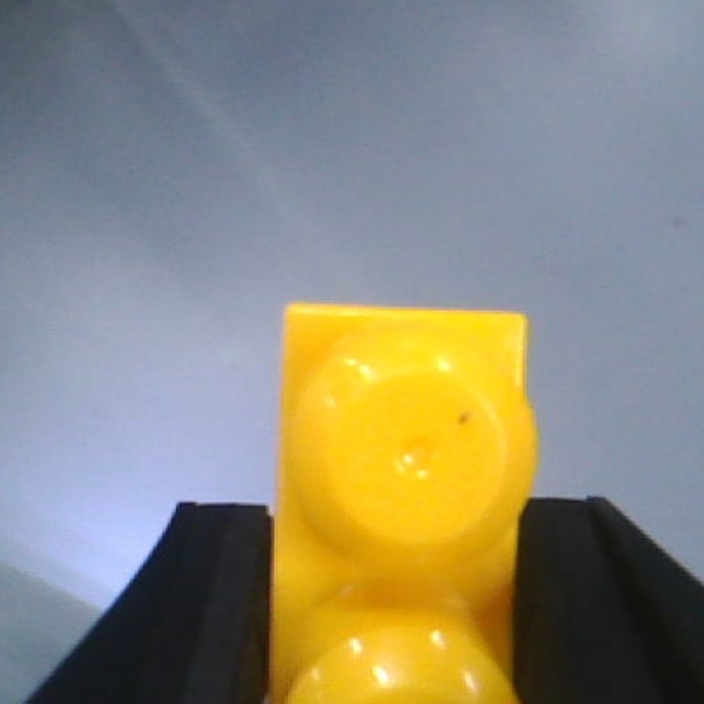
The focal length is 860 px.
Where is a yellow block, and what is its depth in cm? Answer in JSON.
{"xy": [409, 442], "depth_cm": 9.5}
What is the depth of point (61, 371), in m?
1.084
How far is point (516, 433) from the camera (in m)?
0.100
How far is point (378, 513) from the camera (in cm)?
9.5
